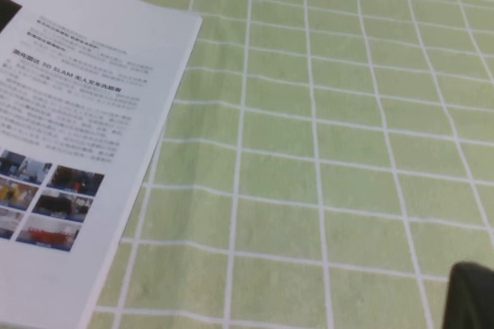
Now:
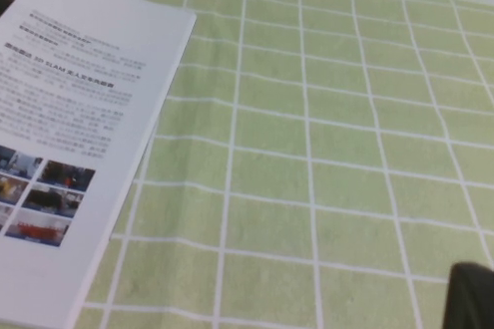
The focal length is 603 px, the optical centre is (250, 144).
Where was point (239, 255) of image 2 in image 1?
[248, 257]
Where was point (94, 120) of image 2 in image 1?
[102, 124]
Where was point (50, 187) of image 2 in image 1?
[60, 193]
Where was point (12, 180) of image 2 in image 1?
[22, 186]
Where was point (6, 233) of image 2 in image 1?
[17, 239]
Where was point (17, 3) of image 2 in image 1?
[24, 10]
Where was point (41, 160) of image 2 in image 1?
[50, 165]
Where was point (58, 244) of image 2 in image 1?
[68, 249]
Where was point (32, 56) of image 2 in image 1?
[40, 62]
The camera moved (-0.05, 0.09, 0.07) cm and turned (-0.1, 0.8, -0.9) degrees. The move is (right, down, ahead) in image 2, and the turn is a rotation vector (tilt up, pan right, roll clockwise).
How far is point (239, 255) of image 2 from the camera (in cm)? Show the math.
Match in image 1: (248, 257)
Lens distortion: small
With the camera's turn undone = (248, 257) rotated by (0.1, -0.8, 0.9) degrees = (238, 256)
Disparity in x = 238 - 239 = -1 px, too small to triangulate
Depth ≈ 30.4 cm
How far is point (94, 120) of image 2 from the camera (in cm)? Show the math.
Match in image 1: (102, 124)
Lens distortion: small
With the camera's turn undone = (102, 124) rotated by (0.1, -0.8, 0.9) degrees = (93, 120)
Disparity in x = 93 - 94 = -1 px, too small to triangulate
Depth ≈ 36.3 cm
